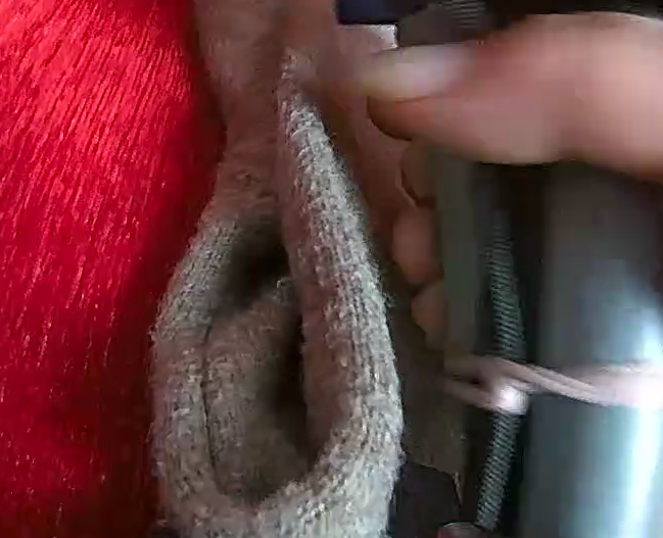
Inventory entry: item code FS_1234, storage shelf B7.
Operator: Estimate, in the real 3D scene, the distance from point (65, 306) to the grey knitted garment at pixel (279, 332). A rough figure will do.
Robot: I get 0.04 meters.
Operator: Can you tell how far point (652, 432) is from the camera? A rough figure will do.
Robot: 0.08 meters or so.
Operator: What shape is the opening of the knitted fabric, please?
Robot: It is a long teardrop-like oval, narrowing towards the top.
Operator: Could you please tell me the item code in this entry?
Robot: FS_1234
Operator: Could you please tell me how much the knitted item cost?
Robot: I'm sorry, but its price can't be told from the photo.
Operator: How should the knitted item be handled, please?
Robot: Gently, without snagging or stretching it.
Operator: What distance separates point (1, 490) from the camera? A rough figure will do.
Robot: It's 0.08 meters away.
Operator: Camera-to-grey knitted garment at pixel (279, 332) range? A rough figure will do.
Robot: Approximately 0.10 meters.
